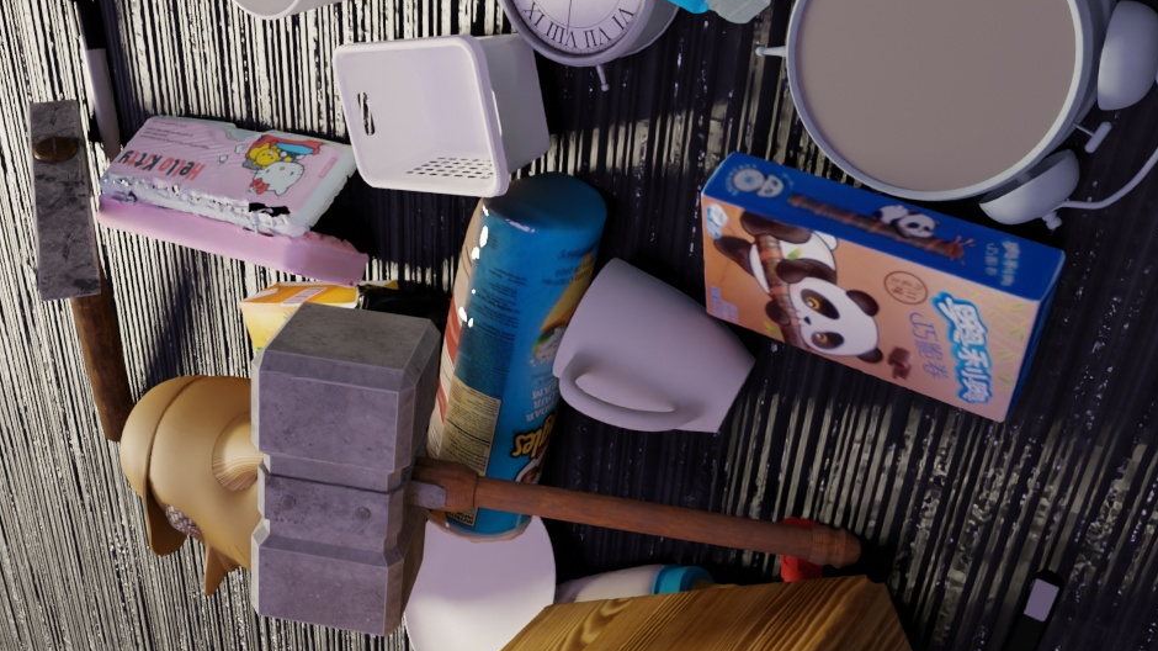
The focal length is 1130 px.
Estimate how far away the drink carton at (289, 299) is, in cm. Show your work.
Opposite edges: (251, 348), (396, 280)
Real size parallel to the image plane ≈ 10.9 cm
Size in the image = √((396 - 251)² + (348 - 280)²) = 160 px
Distance from the camera = focal length · real size / size in the image = 1130 · 10.9 / 160 = 77.0 cm
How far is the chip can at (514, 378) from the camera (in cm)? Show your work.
Opposite edges: (556, 171), (460, 534)
Real size parallel to the image plane ≈ 22.0 cm
Size in the image = √((556 - 460)² + (534 - 171)²) = 375 px
Distance from the camera = focal length · real size / size in the image = 1130 · 22.0 / 375 = 66.3 cm
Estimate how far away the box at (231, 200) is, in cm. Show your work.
Opposite edges: (99, 188), (367, 255)
Real size parallel to the image plane ≈ 18.3 cm
Size in the image = √((367 - 99)² + (255 - 188)²) = 276 px
Distance from the camera = focal length · real size / size in the image = 1130 · 18.3 / 276 = 74.9 cm
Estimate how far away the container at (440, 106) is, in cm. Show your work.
Opposite edges: (344, 116), (546, 116)
Real size parallel to the image plane ≈ 10.9 cm
Size in the image = 546 - 344 = 202 px
Distance from the camera = focal length · real size / size in the image = 1130 · 10.9 / 202 = 61.0 cm
